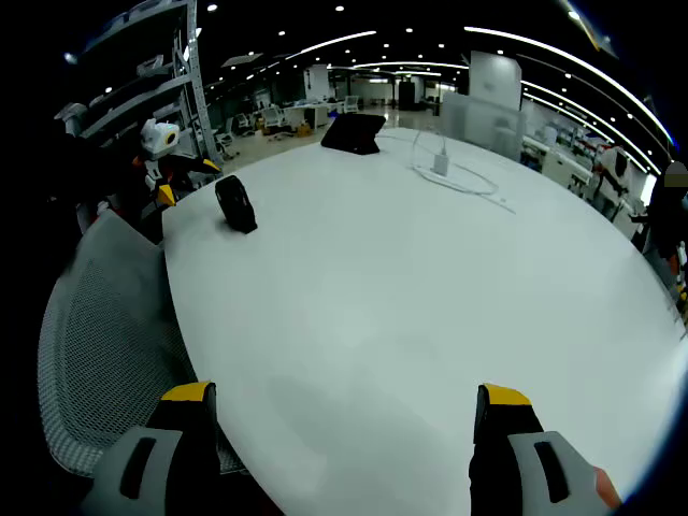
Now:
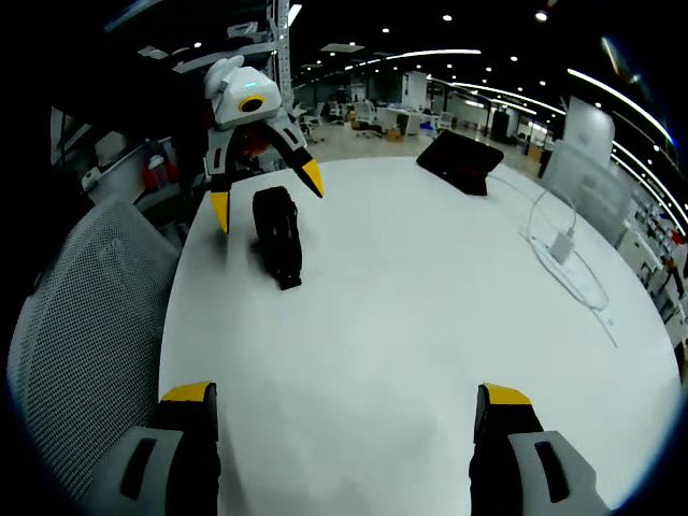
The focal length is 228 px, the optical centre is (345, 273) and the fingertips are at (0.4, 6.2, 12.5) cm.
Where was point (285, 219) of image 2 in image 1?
[241, 191]
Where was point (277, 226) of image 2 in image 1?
[236, 196]
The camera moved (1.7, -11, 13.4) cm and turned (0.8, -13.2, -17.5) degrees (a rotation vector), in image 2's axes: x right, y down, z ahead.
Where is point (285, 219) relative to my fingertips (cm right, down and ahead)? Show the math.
In image 1: (241, 191)
Lens distortion: too large to triangulate
Depth ≈ 23.6 cm
Right of the camera ≈ -6.5 cm
Down from the camera ≈ -5.8 cm
Offset = (right, down, depth) - fingertips = (-6.5, -5.8, 23.6) - (0.4, 6.2, 12.5) = (-6.9, -12.0, 11.1) cm
Would the fingertips close on that exact spot? no
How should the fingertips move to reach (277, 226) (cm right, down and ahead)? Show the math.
In image 1: (236, 196)
Lens distortion: too large to triangulate
Depth ≈ 23.5 cm
Right of the camera ≈ -7.3 cm
Down from the camera ≈ -5.1 cm
Offset = (right, down, depth) - fingertips = (-7.3, -5.1, 23.5) - (0.4, 6.2, 12.5) = (-7.7, -11.3, 11.0) cm
Would the fingertips close on that exact spot? no
